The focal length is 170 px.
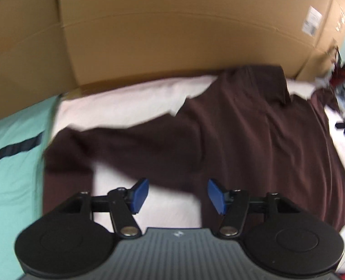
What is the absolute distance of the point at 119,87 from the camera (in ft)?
0.91

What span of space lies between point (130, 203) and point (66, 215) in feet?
0.12

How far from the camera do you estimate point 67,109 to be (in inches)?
9.71

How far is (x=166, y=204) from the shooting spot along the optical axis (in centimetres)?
17.1

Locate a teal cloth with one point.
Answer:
[16,153]

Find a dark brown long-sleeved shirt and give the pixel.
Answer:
(254, 140)

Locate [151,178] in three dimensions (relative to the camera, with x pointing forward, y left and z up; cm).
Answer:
(18.2, 2.3, -4.2)

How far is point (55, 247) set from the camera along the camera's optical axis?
0.134ft

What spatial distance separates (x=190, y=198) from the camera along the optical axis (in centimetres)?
17.1

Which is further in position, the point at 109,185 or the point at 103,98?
the point at 103,98

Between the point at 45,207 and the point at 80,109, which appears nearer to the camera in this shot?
the point at 45,207

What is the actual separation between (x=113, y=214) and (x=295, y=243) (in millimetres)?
80

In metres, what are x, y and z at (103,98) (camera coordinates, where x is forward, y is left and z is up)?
(0.256, 0.113, 0.069)

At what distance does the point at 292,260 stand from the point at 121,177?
17.9cm

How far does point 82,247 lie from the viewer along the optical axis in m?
0.04

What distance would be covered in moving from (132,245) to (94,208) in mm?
44

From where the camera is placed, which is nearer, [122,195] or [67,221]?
[67,221]

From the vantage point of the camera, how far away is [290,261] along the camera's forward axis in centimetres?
3.4

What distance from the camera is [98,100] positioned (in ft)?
0.83
